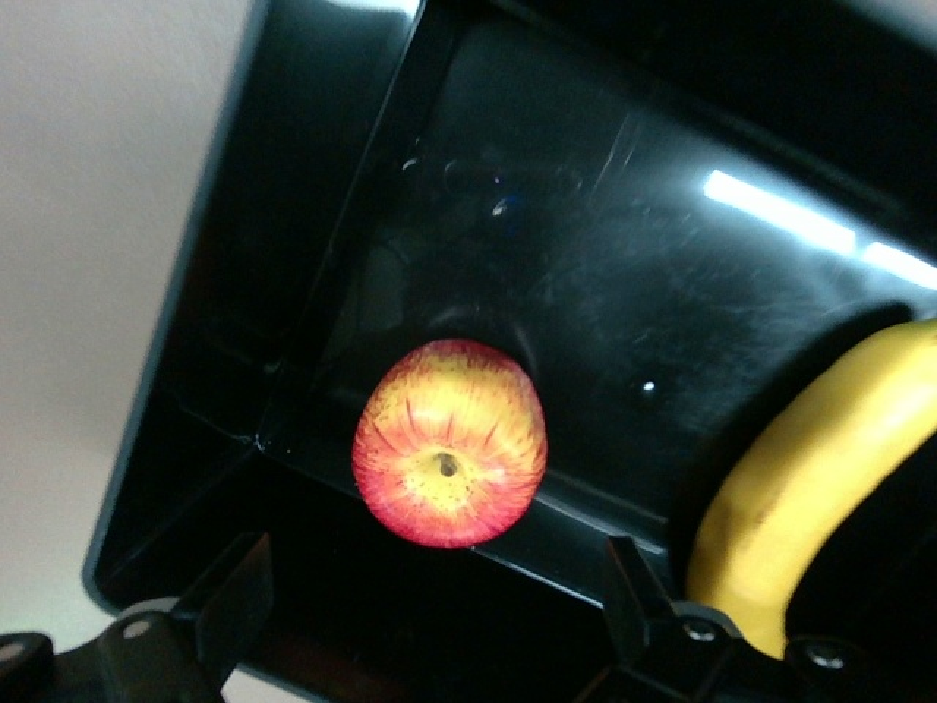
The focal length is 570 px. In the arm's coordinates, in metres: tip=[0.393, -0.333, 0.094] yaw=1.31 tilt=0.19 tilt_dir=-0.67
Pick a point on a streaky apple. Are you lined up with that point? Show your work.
Streaky apple: at (450, 441)
Where the gripper would land: (450, 511)
Error right in the picture ~ 0.000 m
Error up in the picture ~ 0.027 m
Picture right, in the arm's axes = (cos(yaw), sin(yaw)) = (cos(1.31), sin(1.31)) = (0.258, 0.966)
Picture up, in the arm's axes = (-sin(yaw), cos(yaw)) = (-0.966, 0.258)
Move = error right * picture right + error up * picture up = 0.000 * (0.258, 0.966) + 0.027 * (-0.966, 0.258) = (-0.026, 0.007) m
Goal = tip + move = (0.393, -0.333) + (-0.026, 0.007) = (0.367, -0.326) m
Length of the move = sqrt((-0.026)**2 + 0.007**2) = 0.027 m
Lined up (within 0.02 m)? 0.027 >= 0.02, so no
